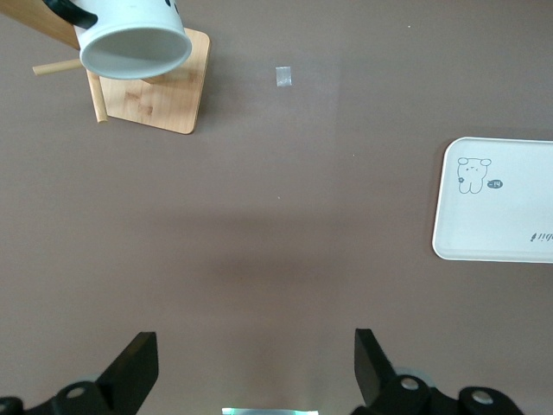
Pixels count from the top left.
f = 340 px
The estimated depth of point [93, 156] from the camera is 563mm.
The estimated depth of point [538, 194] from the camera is 593mm.
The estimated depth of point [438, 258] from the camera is 613mm.
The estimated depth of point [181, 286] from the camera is 613mm.
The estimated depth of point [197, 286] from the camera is 613mm.
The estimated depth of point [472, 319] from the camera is 640mm.
